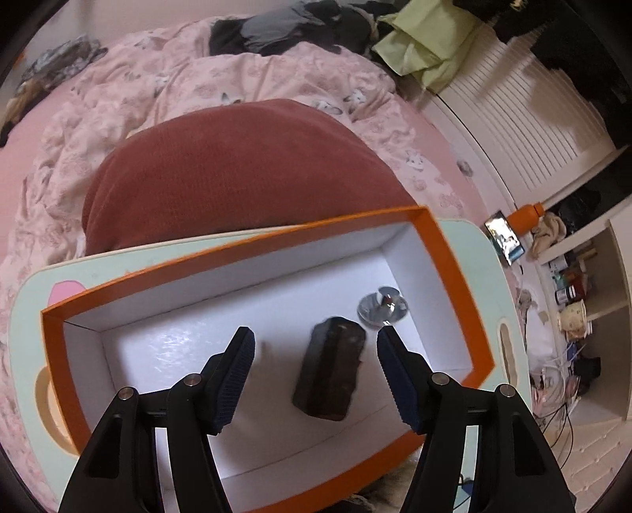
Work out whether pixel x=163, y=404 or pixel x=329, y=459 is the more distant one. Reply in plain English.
Probably pixel x=329, y=459.
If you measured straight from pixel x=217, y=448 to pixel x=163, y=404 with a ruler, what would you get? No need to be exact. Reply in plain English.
Straight line: 9 centimeters.
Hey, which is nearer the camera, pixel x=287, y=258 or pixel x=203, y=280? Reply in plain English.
Pixel x=203, y=280 is the nearer one.
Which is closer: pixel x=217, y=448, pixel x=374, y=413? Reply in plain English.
Pretty sure it's pixel x=217, y=448.
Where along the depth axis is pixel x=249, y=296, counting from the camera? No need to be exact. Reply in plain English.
Close to 16 centimeters.
